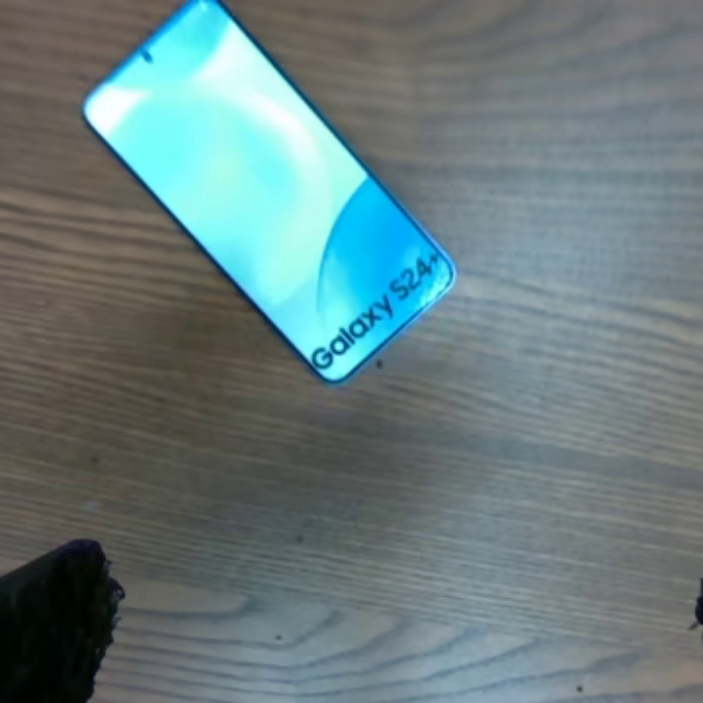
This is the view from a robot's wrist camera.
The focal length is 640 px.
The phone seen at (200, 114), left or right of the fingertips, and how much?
9.0 cm left

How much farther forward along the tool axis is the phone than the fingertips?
approximately 20.4 cm

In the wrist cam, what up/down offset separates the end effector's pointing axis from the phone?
4.6 cm up

